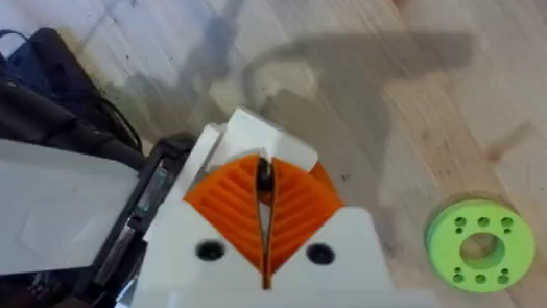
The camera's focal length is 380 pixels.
**Question:** If I'm looking through this camera, how far away is the bright green disc at (479, 244)?
**Answer:** approx. 38 centimetres

**Question:** distance the white block at (265, 139) and the small dark screw at (262, 175)
**Answer:** approx. 4 centimetres

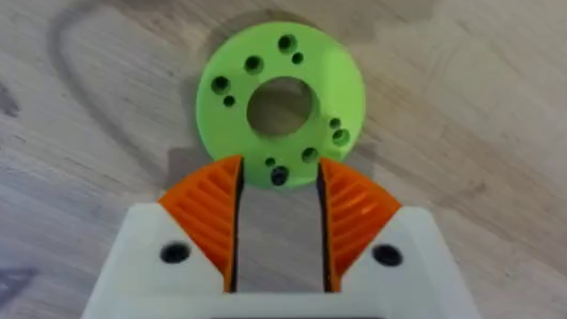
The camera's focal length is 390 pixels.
**Question:** If I'm looking through this camera, how far away is pixel (444, 210)?
**Answer:** approx. 26 centimetres

**Question:** distance pixel (56, 314) and the green disc at (281, 104)
**Answer:** approx. 19 centimetres

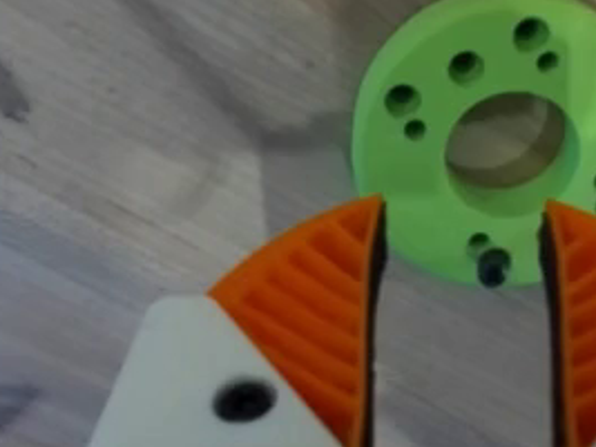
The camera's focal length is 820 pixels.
**Question:** If I'm looking through this camera, how far away is pixel (39, 150)?
**Answer:** approx. 25 centimetres

**Question:** distance the small dark screw at (492, 260) and pixel (242, 329)
**Answer:** approx. 12 centimetres

